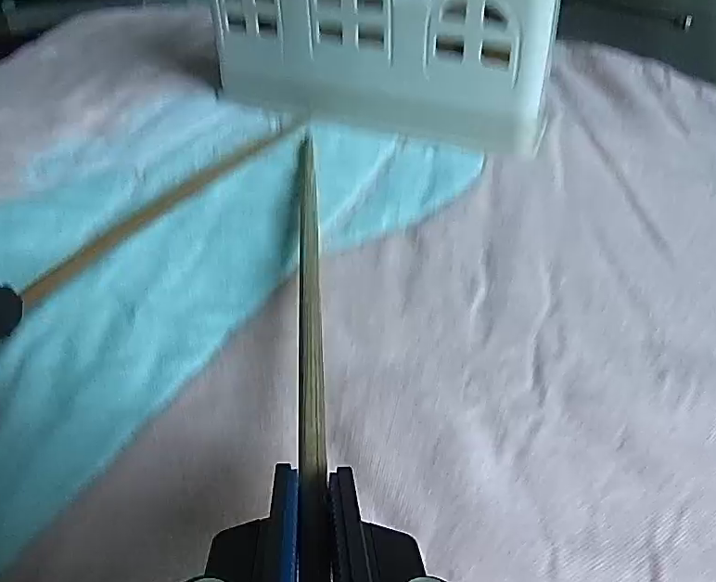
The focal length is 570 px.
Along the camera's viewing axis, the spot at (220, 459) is 15.7 cm out.
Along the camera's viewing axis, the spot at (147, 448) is 15.9 cm out.
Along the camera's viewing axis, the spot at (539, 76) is 25.7 cm out.
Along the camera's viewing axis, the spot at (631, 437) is 16.1 cm out.
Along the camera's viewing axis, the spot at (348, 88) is 29.0 cm out.
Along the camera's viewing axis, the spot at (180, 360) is 18.5 cm out.
